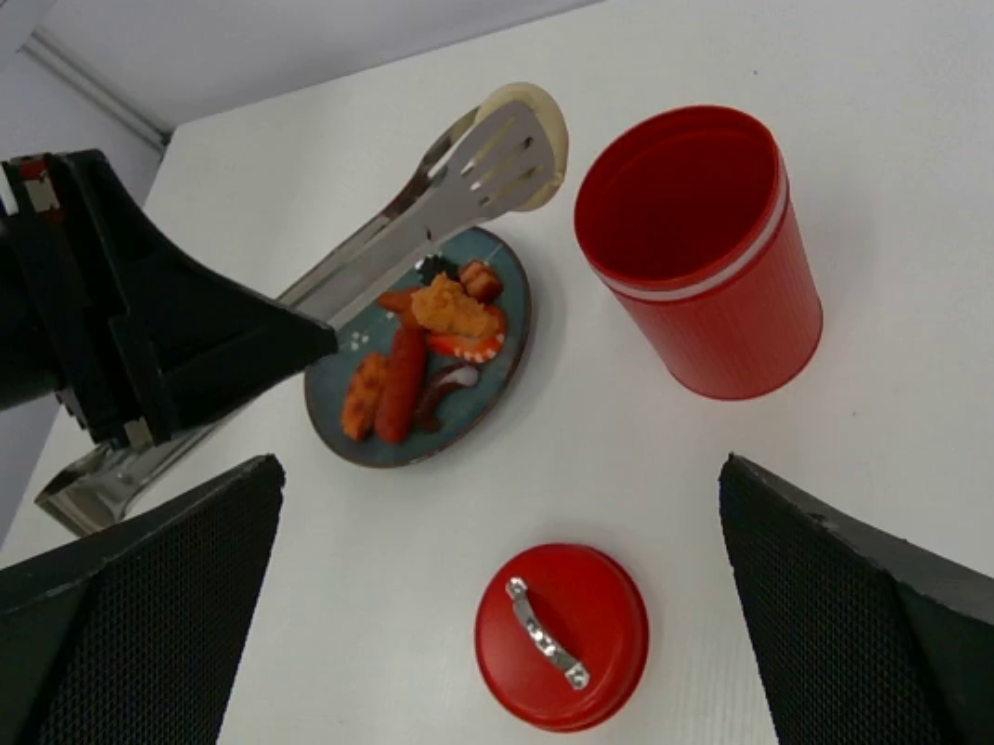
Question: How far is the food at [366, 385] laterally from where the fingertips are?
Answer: The TCP must translate sideways to align with the food at [366, 385], by 10.9 cm to the left.

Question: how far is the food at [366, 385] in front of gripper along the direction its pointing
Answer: Ignoring sideways offset, the food at [366, 385] is ahead of the fingertips along the gripper's pointing direction by 27.4 cm.

